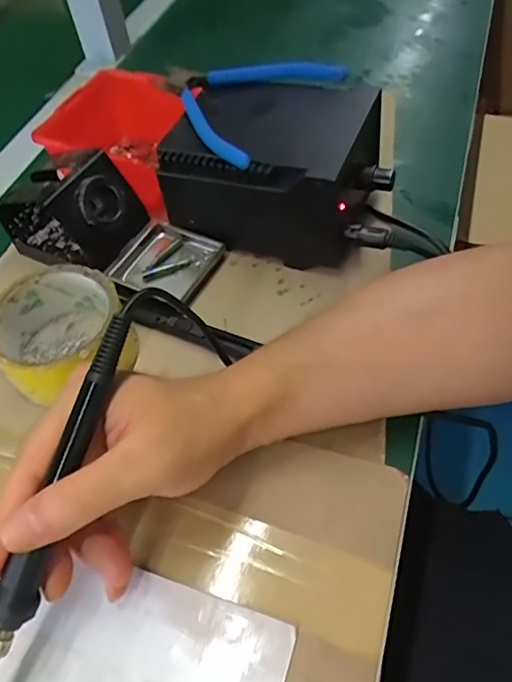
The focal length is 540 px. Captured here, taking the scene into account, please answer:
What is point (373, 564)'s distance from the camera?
28.7 cm

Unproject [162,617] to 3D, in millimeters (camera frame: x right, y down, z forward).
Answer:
(-48, 142, 277)

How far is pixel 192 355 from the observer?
37.6cm

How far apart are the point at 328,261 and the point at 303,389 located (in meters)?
0.146

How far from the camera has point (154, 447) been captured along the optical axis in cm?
23.7

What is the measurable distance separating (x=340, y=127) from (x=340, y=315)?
151mm

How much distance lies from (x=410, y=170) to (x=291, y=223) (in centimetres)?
17.6

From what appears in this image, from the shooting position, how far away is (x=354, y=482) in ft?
1.030

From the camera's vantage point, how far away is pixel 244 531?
30.1 centimetres

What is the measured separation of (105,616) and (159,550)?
4.1cm

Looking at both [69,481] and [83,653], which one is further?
[83,653]

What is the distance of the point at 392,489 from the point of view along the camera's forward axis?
30.8 cm

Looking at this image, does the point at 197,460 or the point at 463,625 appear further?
the point at 463,625

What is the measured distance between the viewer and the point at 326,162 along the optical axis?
0.344 m

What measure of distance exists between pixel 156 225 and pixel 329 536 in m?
0.269

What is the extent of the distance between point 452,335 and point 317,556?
0.142m

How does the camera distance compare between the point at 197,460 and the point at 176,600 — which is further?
the point at 176,600

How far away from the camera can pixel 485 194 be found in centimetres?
88.8

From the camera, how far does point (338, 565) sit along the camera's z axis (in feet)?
0.946

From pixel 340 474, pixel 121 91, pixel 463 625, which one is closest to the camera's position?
pixel 340 474

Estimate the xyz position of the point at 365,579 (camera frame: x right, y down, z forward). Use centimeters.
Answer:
(5.8, 12.6, 28.3)

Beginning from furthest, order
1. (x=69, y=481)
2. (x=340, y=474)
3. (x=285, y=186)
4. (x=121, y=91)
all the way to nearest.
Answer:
1. (x=121, y=91)
2. (x=285, y=186)
3. (x=340, y=474)
4. (x=69, y=481)

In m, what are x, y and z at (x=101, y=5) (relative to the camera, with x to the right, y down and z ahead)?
(-0.164, -0.356, 0.571)
